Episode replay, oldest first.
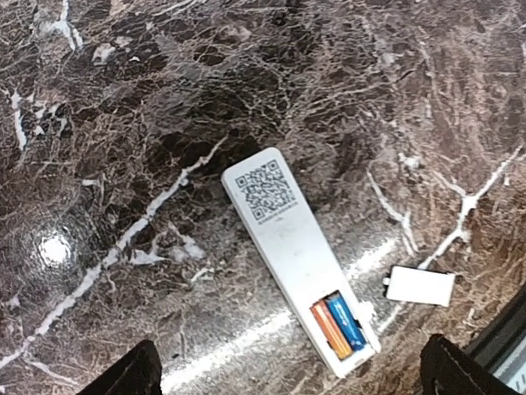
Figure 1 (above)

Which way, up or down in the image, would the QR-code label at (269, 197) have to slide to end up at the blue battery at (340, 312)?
Down

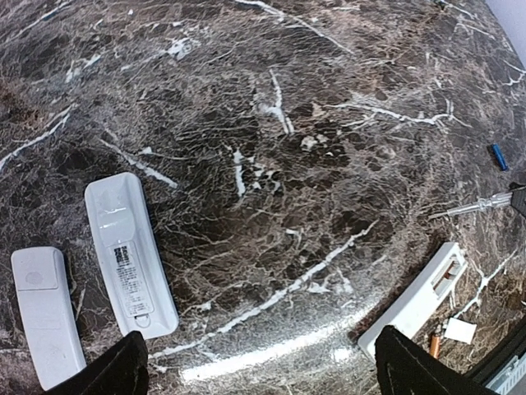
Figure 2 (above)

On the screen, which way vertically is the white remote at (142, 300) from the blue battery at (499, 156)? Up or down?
Down

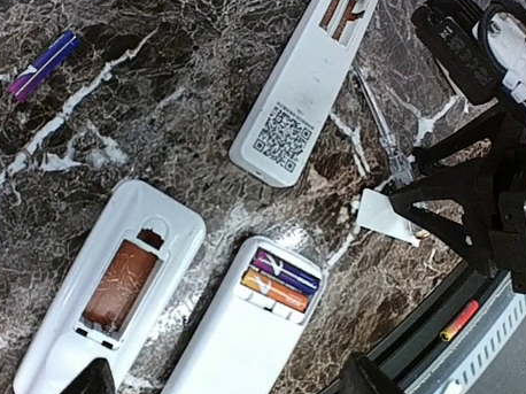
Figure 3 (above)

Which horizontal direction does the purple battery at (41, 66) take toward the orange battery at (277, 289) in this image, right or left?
Right

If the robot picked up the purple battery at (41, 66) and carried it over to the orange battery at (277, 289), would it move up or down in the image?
Down

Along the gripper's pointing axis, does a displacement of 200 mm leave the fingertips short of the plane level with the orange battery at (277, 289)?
No

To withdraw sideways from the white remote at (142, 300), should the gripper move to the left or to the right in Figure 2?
Right

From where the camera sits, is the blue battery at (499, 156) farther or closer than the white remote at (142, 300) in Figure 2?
Farther

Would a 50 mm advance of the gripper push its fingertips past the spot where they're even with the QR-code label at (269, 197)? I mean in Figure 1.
No

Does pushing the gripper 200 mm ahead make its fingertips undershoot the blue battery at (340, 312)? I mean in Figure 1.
No

